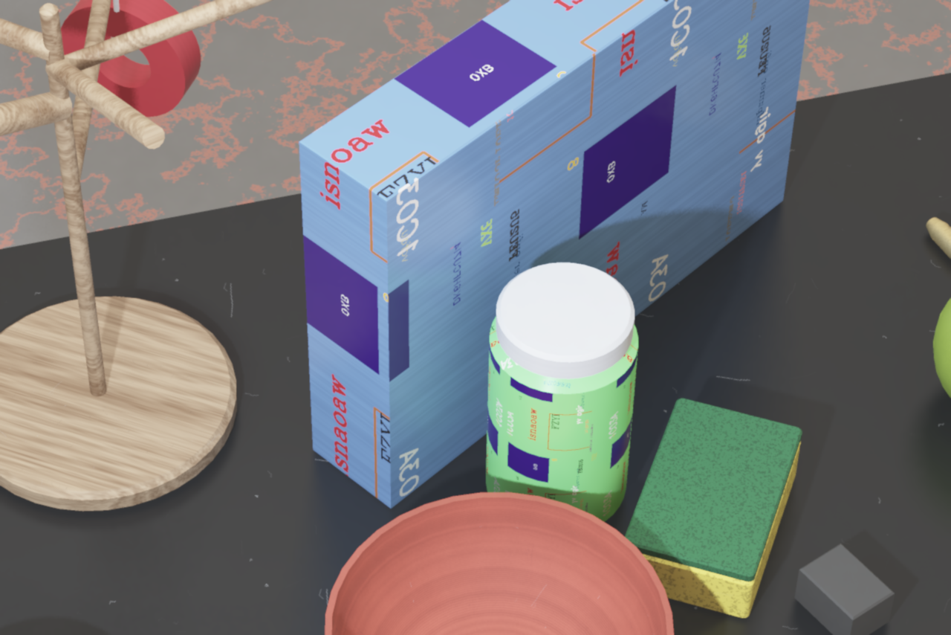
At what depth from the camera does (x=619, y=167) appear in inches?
50.31

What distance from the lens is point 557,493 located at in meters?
1.245

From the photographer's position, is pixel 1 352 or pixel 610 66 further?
pixel 1 352

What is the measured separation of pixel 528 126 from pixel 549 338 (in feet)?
0.314

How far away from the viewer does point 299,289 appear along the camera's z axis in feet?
4.549

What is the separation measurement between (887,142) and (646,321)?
0.646ft

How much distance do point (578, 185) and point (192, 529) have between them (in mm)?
247

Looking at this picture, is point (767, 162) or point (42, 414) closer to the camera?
point (42, 414)

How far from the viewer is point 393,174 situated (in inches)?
45.17

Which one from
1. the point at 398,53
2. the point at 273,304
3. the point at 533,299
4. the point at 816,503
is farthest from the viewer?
the point at 398,53

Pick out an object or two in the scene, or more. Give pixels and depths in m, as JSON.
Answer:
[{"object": "sponge", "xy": [715, 504], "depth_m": 1.245}]

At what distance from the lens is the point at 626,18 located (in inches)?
48.09

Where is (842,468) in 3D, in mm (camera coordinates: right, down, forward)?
(180, 74, 1307)

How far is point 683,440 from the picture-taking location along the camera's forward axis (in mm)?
1273

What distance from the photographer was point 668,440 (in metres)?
1.272

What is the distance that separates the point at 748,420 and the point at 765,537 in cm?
7.2

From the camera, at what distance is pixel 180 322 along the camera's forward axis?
135.0 centimetres

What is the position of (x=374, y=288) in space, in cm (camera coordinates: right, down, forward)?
(-4.5, -1.3, 118.3)
